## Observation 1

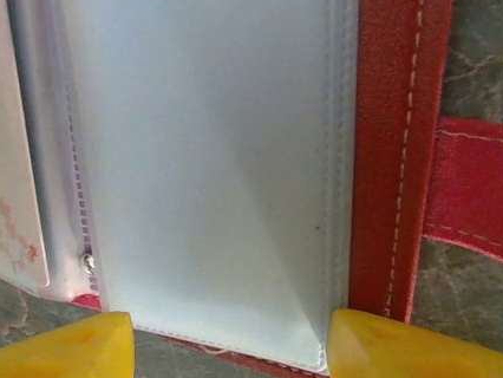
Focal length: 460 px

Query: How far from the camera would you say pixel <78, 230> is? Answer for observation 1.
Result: 11.7 centimeters
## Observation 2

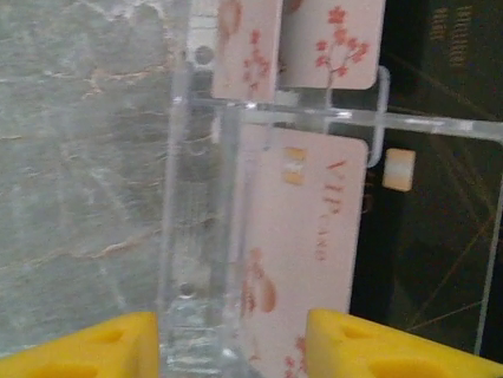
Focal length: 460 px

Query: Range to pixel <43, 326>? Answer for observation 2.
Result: 19.5 centimeters
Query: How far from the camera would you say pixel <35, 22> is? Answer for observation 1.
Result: 9.7 centimeters
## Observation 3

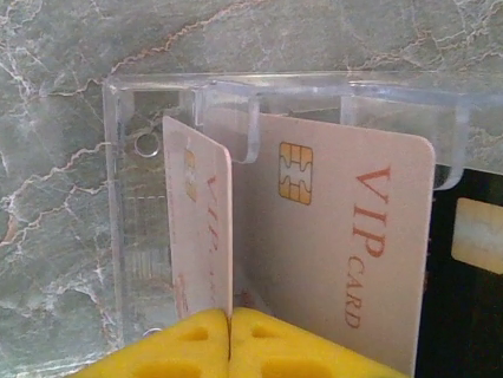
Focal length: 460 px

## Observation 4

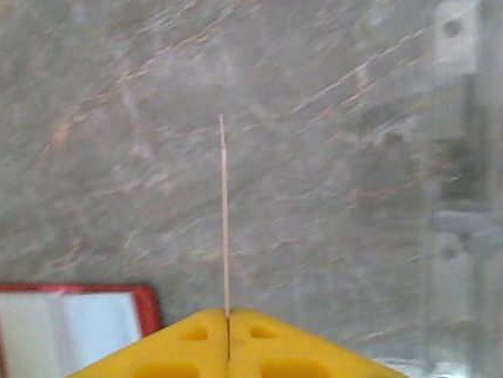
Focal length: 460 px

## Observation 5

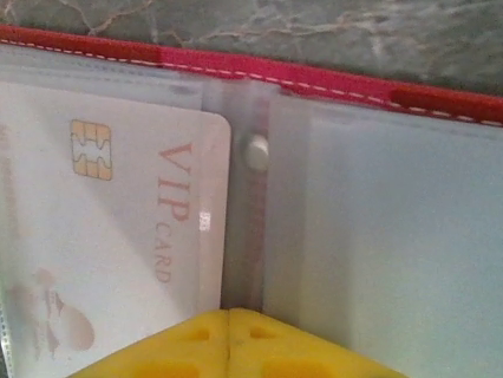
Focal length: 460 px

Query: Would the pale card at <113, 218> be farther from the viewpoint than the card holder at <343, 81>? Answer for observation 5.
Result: yes
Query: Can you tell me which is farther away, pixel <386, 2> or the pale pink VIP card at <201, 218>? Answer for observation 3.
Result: pixel <386, 2>
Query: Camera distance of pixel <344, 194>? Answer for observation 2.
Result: 13.3 centimeters
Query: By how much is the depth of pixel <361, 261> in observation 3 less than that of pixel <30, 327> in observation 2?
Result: 11.4 centimeters
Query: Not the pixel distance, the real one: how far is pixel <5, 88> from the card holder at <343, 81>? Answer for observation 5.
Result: 6.7 centimeters
